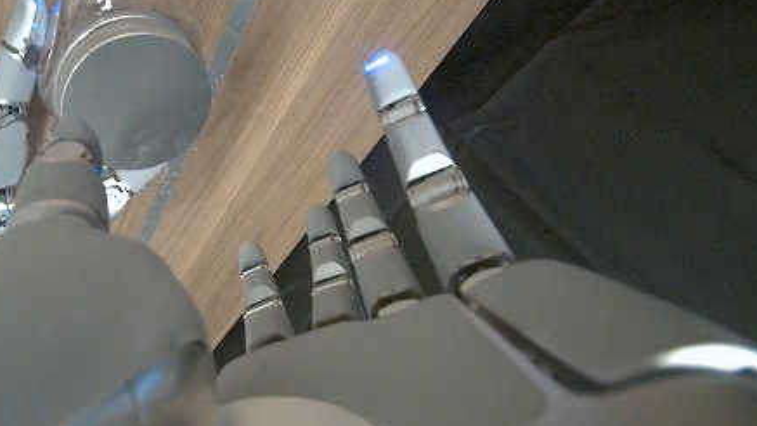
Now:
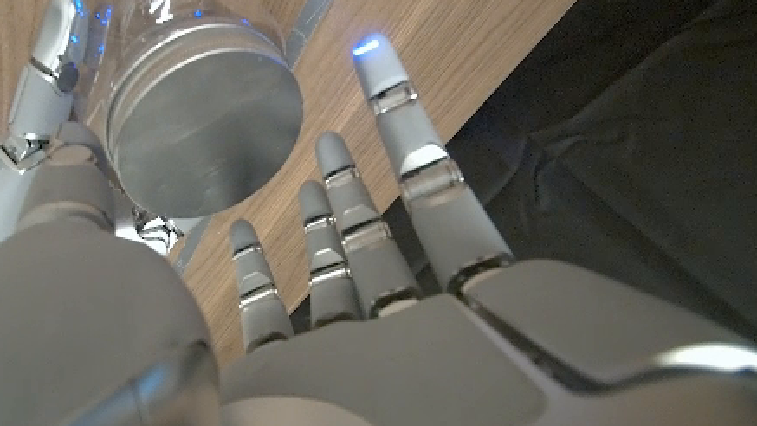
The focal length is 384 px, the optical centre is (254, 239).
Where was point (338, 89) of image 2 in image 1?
[273, 82]
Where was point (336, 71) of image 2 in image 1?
[270, 67]
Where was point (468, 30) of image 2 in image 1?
[385, 33]
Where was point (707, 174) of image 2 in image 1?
[575, 152]
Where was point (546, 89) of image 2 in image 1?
[460, 85]
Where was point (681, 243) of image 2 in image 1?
[557, 211]
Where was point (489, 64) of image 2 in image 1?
[410, 64]
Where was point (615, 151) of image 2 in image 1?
[511, 136]
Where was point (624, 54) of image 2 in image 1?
[519, 54]
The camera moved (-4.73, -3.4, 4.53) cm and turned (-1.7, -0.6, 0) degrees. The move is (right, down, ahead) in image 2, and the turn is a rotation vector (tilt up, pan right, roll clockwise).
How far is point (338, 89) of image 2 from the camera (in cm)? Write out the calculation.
Match in image 1: (273, 82)
Lens distortion: small, but non-square pixels can throw off triangulation
Depth by eye ~ 31.3 cm
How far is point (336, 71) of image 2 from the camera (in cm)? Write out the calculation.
Match in image 1: (270, 67)
Lens distortion: small, but non-square pixels can throw off triangulation
Depth by eye ~ 30.1 cm
